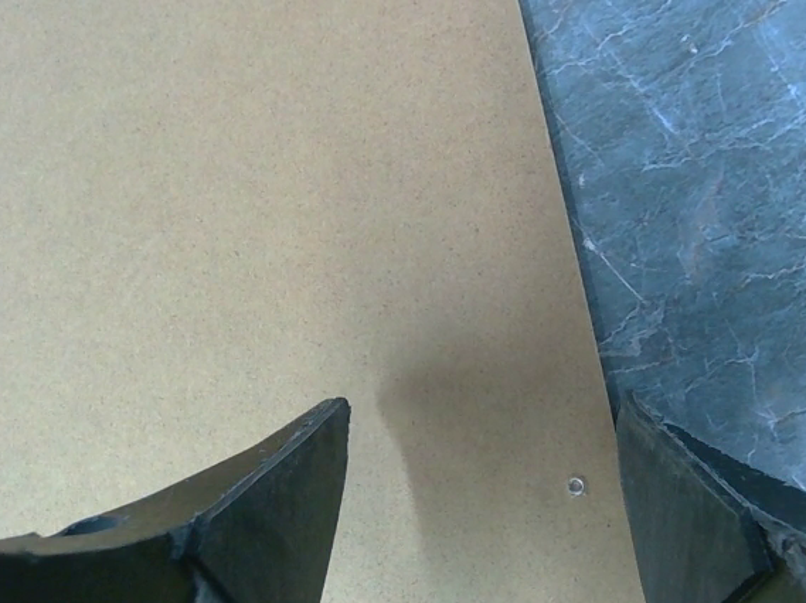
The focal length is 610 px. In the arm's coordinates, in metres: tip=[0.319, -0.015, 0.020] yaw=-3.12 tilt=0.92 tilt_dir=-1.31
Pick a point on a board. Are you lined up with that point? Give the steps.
Board: at (172, 184)
Going straight down, the gripper lands at: (495, 405)
Offset right in the picture ≈ -0.099 m
Offset up in the picture ≈ 0.064 m
Picture right, in the arm's axes = (cos(yaw), sin(yaw)) = (cos(-3.12), sin(-3.12)) = (-1.000, -0.022)
Picture up, in the arm's axes = (-sin(yaw), cos(yaw)) = (0.022, -1.000)
Move = offset right * picture right + offset up * picture up = -0.099 * (-1.000, -0.022) + 0.064 * (0.022, -1.000) = (0.100, -0.062) m
Goal = tip + move = (0.319, -0.015) + (0.100, -0.062) = (0.419, -0.077) m
Distance to move = sqrt(0.100^2 + (-0.062)^2) = 0.118 m
Lined up (within 0.02 m)? 0.118 >= 0.02, so no
